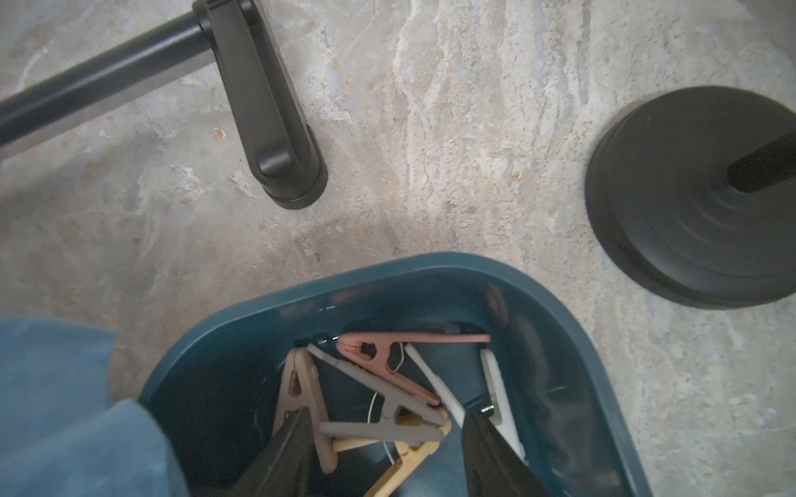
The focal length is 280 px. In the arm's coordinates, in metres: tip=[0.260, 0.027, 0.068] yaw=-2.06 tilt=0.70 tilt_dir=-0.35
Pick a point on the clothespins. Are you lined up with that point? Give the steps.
Clothespins: at (388, 388)
Where the gripper would land if lowered straight down: (397, 397)
Gap right in the picture ≈ -0.004 m
Gap up in the picture ≈ 0.003 m
Picture right, in the arm's axes = (cos(yaw), sin(yaw)) = (cos(-2.06), sin(-2.06)) = (-0.470, -0.883)
Picture up, in the arm's axes = (-sin(yaw), cos(yaw)) = (0.883, -0.470)
Move = gap right · picture right + gap up · picture up = -0.004 · (-0.470, -0.883) + 0.003 · (0.883, -0.470) = (0.005, 0.002) m
New position = tip + move = (0.260, 0.027) + (0.005, 0.002) = (0.265, 0.029) m
Length of the move = √(0.005² + 0.002²) = 0.005 m
Lined up (within 0.02 m)? 0.005 < 0.02, so yes
